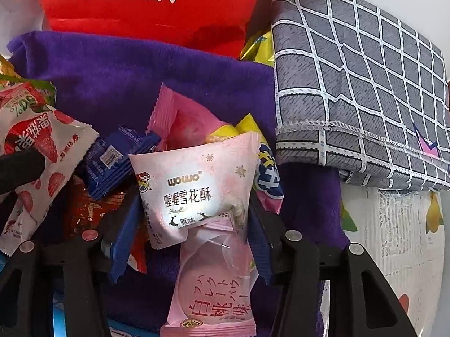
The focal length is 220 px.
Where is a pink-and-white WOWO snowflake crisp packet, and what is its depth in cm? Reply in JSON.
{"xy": [191, 186], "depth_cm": 9.2}
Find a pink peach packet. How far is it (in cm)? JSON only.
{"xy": [209, 294], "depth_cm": 8.9}
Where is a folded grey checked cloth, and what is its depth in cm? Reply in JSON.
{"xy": [364, 92], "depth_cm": 15.9}
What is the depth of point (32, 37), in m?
0.192
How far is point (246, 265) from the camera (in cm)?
9.3
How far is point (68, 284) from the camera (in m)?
0.047
